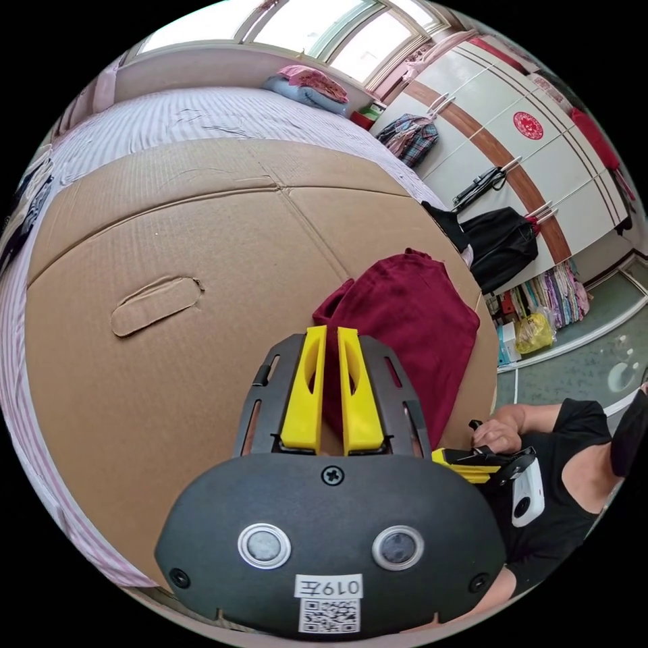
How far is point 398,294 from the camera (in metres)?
0.511

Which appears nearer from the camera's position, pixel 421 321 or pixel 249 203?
pixel 249 203

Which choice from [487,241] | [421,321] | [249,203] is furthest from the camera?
[487,241]

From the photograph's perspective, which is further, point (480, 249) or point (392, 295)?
point (480, 249)

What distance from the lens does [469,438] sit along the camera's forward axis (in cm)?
52.5

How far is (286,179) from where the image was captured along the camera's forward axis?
19.97 inches

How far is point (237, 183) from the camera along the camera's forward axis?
40.7cm

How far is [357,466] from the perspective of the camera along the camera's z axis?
0.094m

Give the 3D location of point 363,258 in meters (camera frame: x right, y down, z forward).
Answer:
(0.101, -0.205, 0.528)

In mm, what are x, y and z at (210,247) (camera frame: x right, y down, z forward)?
(-238, -165, 321)

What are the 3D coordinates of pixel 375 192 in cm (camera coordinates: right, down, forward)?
(23.1, -67.0, 77.8)

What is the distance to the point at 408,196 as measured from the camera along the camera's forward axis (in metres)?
1.030

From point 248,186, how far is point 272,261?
0.284 meters

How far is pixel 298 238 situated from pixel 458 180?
3.696 m

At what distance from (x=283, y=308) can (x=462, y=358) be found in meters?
0.637

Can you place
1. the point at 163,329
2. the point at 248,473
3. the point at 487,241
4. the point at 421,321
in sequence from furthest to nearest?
the point at 487,241 → the point at 421,321 → the point at 163,329 → the point at 248,473

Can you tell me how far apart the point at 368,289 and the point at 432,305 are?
0.938 feet

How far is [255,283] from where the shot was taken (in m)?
0.346

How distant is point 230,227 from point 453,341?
760mm

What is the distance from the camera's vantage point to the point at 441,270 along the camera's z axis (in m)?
0.721

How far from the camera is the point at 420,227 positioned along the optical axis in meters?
0.866

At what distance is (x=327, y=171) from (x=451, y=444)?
1135mm
